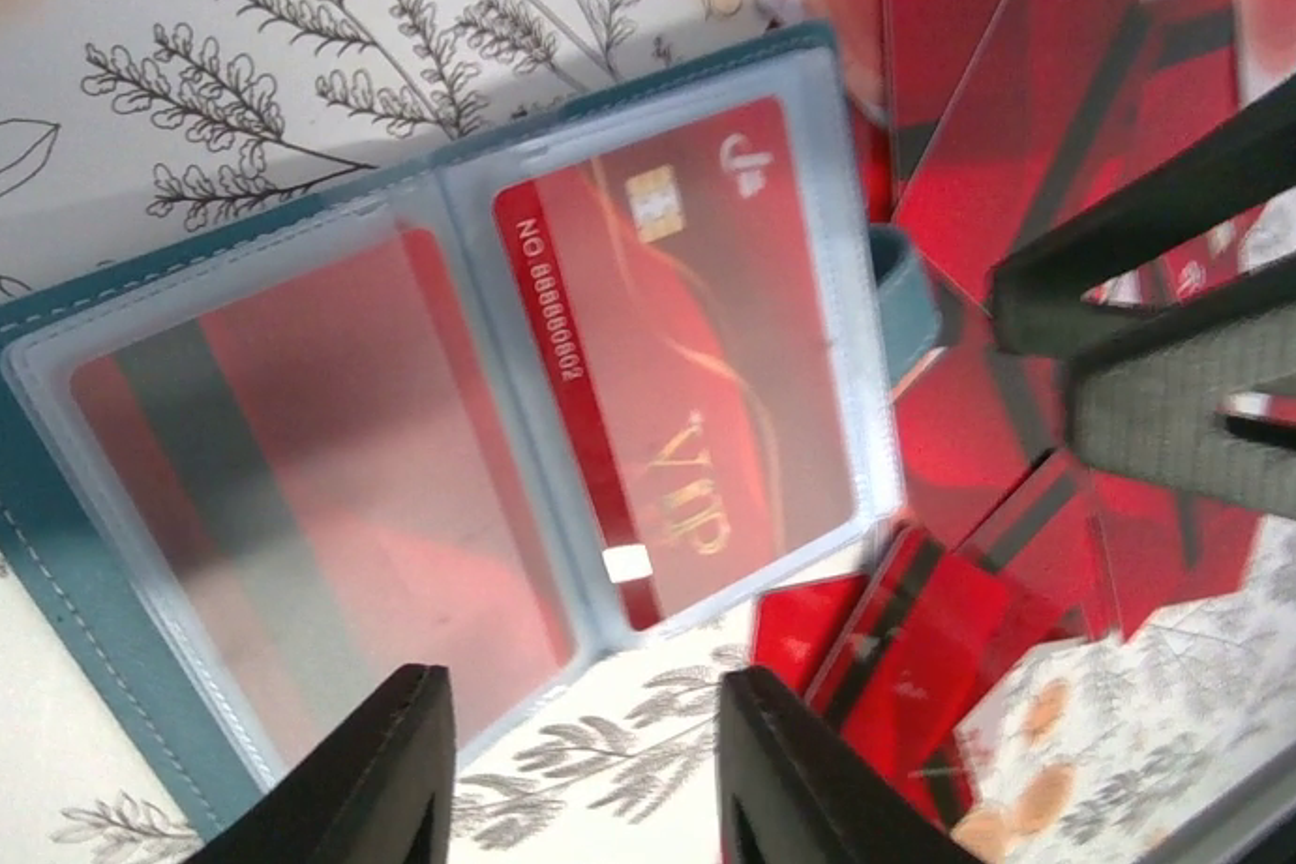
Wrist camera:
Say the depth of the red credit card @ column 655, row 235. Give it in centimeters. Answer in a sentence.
The distance between the lens and the red credit card @ column 655, row 235 is 13.3 centimeters.
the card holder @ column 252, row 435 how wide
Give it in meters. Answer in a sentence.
A grasp on the card holder @ column 252, row 435 requires a jaw opening of about 0.097 meters.
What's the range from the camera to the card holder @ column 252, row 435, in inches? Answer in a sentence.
The distance from the camera to the card holder @ column 252, row 435 is 4.4 inches.
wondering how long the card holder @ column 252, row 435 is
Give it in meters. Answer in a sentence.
The actual length of the card holder @ column 252, row 435 is close to 0.163 meters.
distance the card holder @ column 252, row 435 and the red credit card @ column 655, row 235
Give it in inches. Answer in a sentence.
The vector from the card holder @ column 252, row 435 to the red credit card @ column 655, row 235 has a length of 2.7 inches.
